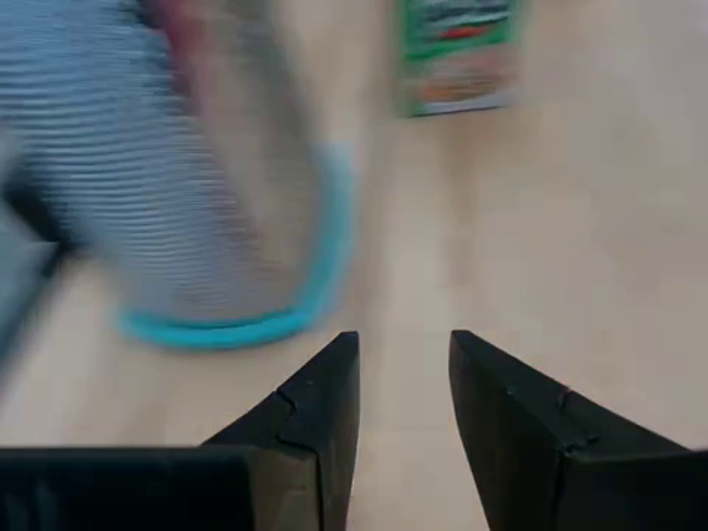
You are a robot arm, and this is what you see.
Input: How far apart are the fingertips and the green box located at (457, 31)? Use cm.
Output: Around 25 cm, I'd say.
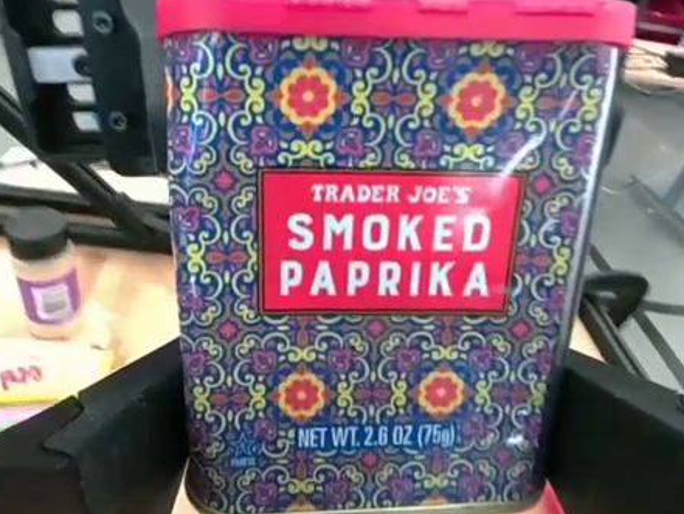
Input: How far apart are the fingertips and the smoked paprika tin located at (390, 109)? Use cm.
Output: Around 6 cm, I'd say.
